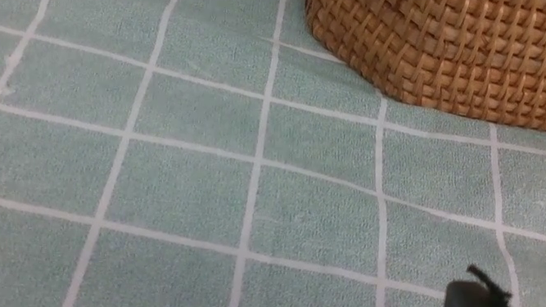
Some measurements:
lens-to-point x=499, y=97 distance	30.6 centimetres
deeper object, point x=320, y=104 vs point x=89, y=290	Point x=320, y=104
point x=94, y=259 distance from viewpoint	22.7 centimetres
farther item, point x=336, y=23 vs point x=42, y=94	Point x=336, y=23
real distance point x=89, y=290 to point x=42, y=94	8.4 centimetres
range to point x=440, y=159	29.3 centimetres
